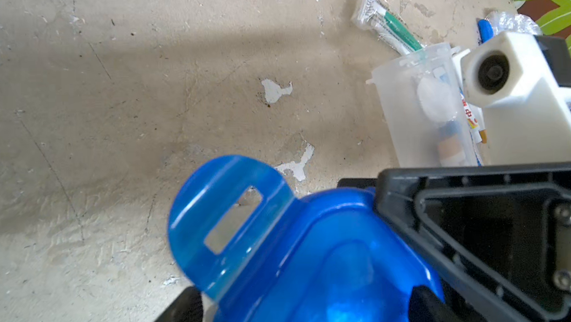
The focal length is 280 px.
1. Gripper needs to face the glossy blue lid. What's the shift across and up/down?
0.0 cm right and 0.9 cm up to line up with the glossy blue lid.
